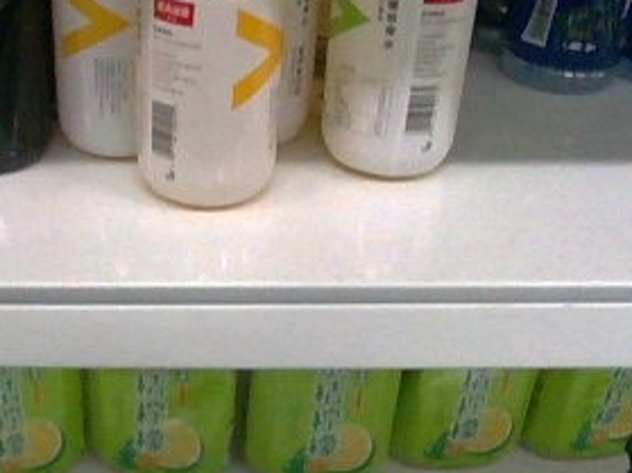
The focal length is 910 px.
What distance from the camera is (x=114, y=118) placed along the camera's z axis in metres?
0.433

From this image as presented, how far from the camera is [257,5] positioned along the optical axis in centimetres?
36.9

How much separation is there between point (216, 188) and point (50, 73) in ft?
0.359

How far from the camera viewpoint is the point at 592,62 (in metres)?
0.571

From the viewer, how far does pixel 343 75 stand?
43.4cm

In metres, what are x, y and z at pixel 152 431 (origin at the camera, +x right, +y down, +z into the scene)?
(-0.104, 0.125, 0.574)

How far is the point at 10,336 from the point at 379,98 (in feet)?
0.655

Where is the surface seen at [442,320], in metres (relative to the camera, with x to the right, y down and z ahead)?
(0.050, 0.034, 0.383)

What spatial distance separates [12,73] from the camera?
0.408m

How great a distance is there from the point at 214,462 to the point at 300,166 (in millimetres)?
238

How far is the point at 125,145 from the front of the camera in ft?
1.453

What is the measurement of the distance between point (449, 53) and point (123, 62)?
150 mm

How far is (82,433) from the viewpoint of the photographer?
1.952 feet

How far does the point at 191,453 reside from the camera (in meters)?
0.586

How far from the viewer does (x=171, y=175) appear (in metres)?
0.403

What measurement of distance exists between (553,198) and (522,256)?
0.062 metres

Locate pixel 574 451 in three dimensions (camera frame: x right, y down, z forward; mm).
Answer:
(170, 145, 649)

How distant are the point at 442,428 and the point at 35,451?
26.6cm
